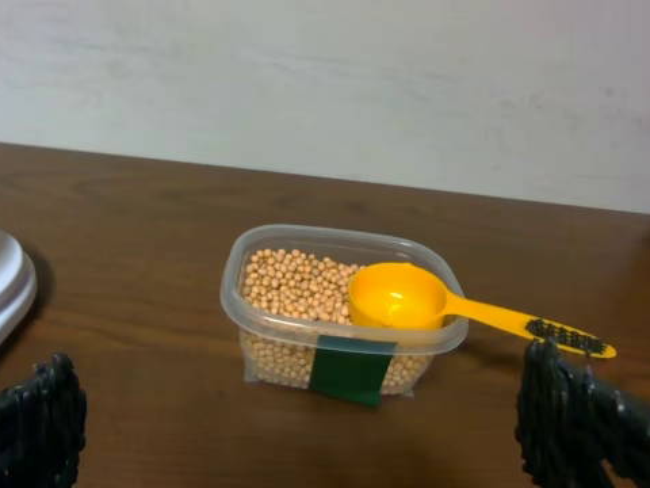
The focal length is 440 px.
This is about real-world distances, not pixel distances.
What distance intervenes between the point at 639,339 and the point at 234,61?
51.7cm

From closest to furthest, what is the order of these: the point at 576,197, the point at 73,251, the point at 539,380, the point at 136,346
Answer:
the point at 539,380 < the point at 136,346 < the point at 73,251 < the point at 576,197

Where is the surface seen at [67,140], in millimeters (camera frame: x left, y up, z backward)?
(351, 141, -568)

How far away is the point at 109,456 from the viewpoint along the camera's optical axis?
0.240 metres

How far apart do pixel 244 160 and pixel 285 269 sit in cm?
32.1

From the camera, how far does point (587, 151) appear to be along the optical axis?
0.639 metres

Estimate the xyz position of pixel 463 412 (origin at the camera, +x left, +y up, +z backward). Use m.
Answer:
(-0.093, -0.114, -0.305)

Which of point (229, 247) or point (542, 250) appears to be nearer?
point (229, 247)

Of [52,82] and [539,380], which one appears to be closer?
[539,380]

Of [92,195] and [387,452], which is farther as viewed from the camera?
[92,195]

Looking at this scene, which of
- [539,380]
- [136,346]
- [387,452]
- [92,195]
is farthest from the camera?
[92,195]

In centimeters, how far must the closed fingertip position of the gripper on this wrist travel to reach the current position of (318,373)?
19.3

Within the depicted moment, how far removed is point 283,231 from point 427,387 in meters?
0.155

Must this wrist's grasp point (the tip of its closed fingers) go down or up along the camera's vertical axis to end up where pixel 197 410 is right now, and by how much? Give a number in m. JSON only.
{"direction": "down", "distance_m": 0.071}

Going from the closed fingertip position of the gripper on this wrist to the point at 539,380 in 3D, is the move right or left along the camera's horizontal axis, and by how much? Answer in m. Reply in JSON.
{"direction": "right", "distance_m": 0.048}

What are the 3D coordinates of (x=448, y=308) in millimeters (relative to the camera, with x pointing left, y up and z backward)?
(-77, -40, -283)

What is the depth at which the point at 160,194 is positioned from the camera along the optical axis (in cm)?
51.2

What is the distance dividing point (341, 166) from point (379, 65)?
0.456 ft

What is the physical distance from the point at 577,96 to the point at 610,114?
56 mm

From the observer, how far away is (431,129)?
603mm

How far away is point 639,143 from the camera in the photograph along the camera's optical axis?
63.9 cm

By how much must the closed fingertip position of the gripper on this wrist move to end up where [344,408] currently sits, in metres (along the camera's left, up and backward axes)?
(-0.020, -0.075, -0.198)

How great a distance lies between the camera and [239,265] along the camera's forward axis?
0.972 ft

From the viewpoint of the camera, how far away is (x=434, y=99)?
58.4cm

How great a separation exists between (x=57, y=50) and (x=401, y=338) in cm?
53.5

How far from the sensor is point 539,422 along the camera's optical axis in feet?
0.279

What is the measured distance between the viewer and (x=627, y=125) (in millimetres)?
625
